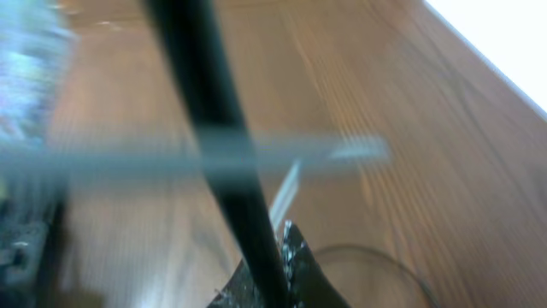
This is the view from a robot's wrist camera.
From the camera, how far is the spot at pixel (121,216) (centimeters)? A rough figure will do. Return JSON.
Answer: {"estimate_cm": 35}
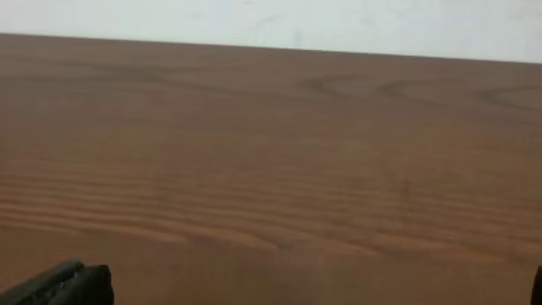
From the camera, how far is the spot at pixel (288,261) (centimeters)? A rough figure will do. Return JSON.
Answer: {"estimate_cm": 32}
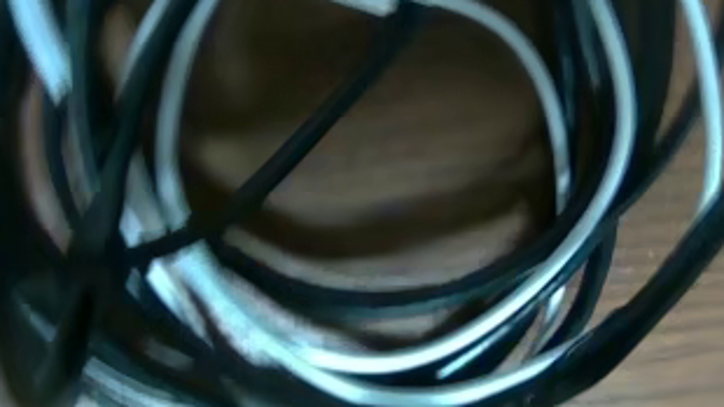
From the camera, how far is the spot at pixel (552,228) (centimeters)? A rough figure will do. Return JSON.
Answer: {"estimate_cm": 16}
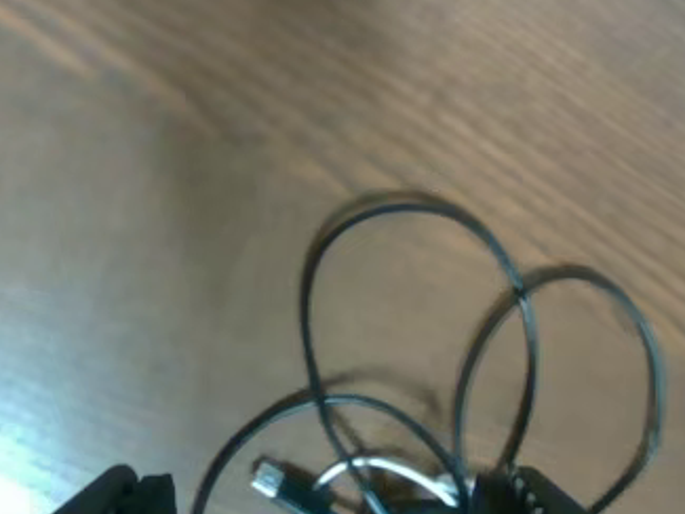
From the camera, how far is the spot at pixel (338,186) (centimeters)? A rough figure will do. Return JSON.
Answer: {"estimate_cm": 34}
